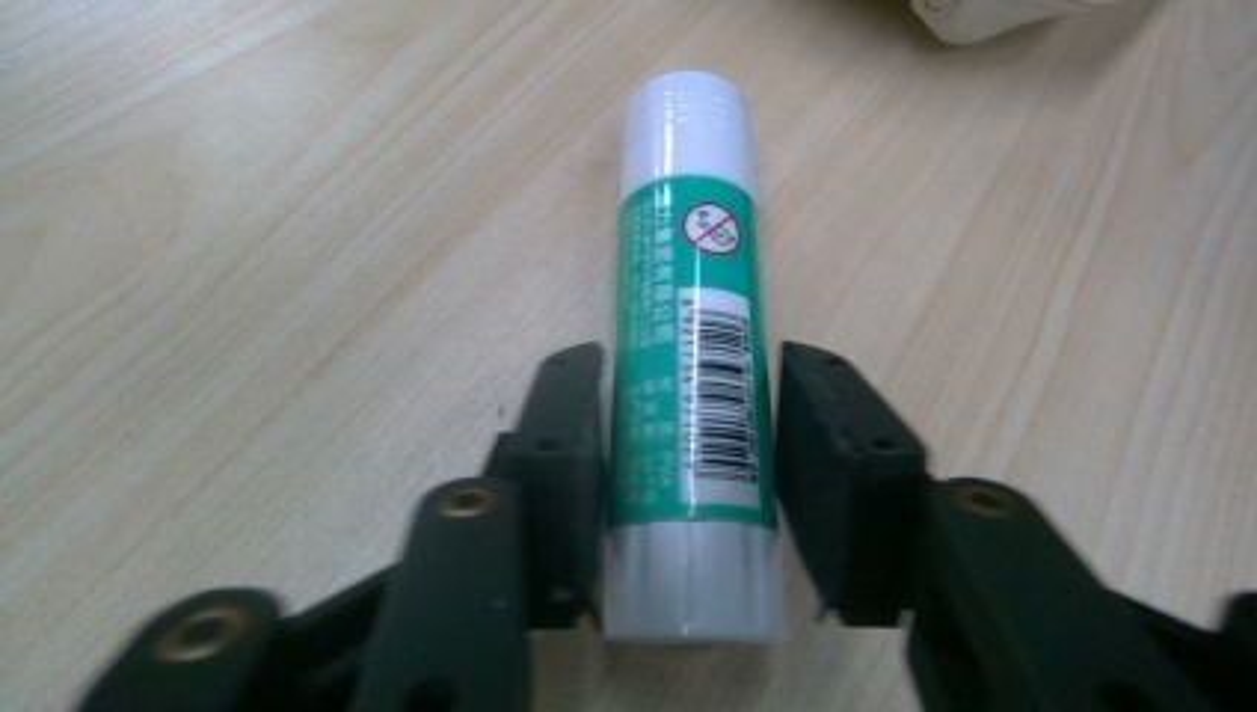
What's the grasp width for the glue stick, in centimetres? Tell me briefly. The glue stick is roughly 2 cm across.
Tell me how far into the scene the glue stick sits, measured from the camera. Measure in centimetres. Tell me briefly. Seen from the camera, the glue stick lies at a depth of 8 cm.
